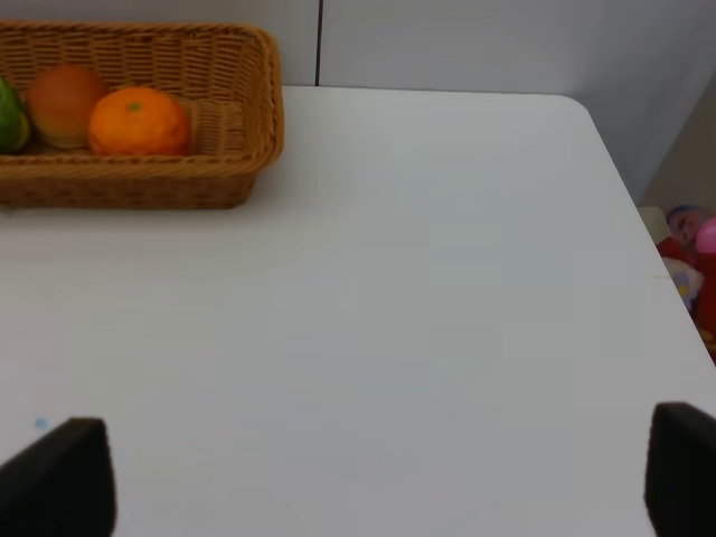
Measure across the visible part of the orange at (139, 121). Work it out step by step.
True size ≈ 7.1 cm
Edge pixels: (90, 121), (188, 121)
Size in the image = 188 - 90 = 98 px
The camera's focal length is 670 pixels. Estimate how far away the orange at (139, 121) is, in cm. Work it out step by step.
Depth = focal length · true size / size in the image = 670 · 7.1 / 98 = 48.5 cm
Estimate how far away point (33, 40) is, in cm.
57.0
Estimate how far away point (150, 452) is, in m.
0.400
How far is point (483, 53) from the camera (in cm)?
64.9
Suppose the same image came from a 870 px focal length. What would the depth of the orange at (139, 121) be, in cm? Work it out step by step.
Depth = focal length · true size / size in the image = 870 · 7.1 / 98 = 63.0 cm
